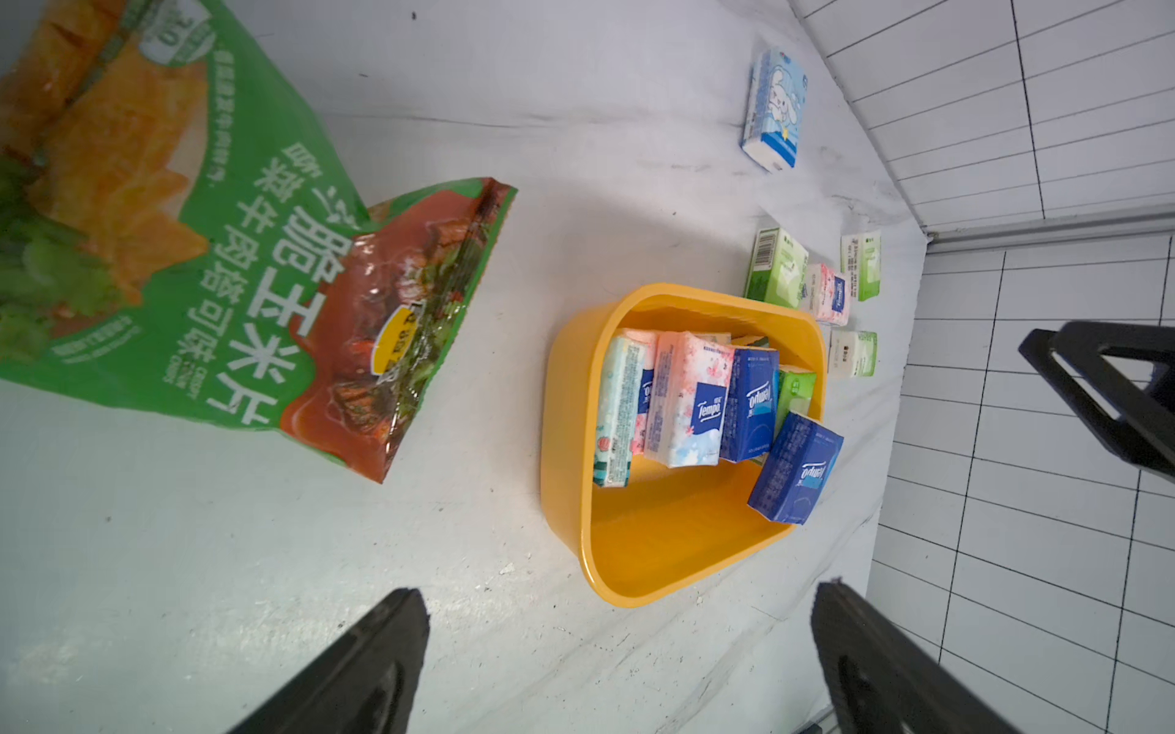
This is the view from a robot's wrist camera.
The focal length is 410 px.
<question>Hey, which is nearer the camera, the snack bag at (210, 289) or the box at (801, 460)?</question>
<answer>The closer one is the snack bag.</answer>
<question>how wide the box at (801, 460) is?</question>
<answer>That'd be about 5 centimetres.</answer>
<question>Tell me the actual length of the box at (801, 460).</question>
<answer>Best guess, 7 centimetres.</answer>
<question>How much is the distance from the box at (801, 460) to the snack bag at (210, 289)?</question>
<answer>I'd say 31 centimetres.</answer>
